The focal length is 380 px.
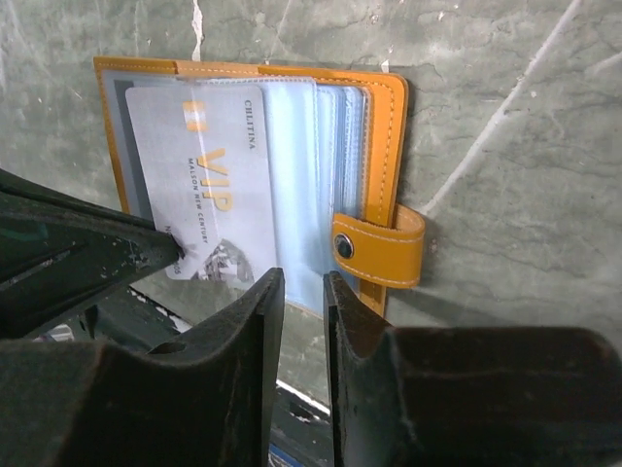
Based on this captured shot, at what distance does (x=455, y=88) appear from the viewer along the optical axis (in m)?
0.111

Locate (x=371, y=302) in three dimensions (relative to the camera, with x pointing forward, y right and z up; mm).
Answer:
(149, 21, -28)

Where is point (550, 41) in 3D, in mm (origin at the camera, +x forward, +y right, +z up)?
(95, 59, 48)

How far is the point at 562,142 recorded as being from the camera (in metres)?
0.102

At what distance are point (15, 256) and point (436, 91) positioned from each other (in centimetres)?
16.3

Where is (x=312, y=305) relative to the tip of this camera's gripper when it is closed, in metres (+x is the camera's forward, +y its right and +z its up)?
(0.011, 0.001, -0.014)

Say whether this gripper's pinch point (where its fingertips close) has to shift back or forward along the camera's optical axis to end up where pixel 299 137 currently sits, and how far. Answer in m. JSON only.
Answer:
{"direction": "back", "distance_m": 0.020}

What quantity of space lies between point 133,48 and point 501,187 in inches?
6.78

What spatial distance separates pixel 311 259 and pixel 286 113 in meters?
0.054

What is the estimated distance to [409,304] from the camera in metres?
0.147

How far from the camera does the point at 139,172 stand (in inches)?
7.56

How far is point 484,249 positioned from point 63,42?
0.237 m

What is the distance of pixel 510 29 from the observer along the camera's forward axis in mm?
99

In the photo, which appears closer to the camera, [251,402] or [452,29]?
[251,402]

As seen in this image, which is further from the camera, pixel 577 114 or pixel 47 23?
pixel 47 23

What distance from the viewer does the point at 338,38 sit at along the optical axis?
4.89 inches

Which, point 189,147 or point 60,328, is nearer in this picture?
point 189,147

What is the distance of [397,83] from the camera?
11.4 cm

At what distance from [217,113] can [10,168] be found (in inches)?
10.61

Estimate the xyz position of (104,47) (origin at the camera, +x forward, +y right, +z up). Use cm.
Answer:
(18.9, -10.7, 9.2)

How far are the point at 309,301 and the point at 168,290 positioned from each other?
0.124m

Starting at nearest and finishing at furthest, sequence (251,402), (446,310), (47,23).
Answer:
1. (251,402)
2. (446,310)
3. (47,23)

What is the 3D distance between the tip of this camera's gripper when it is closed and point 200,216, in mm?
58

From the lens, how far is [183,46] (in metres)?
0.161

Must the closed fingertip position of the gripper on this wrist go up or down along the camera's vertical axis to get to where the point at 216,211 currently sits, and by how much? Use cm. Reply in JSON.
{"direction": "up", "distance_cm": 2.5}

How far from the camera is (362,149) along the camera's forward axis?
126 millimetres

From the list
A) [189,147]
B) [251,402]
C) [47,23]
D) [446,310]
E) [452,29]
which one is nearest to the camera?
[251,402]
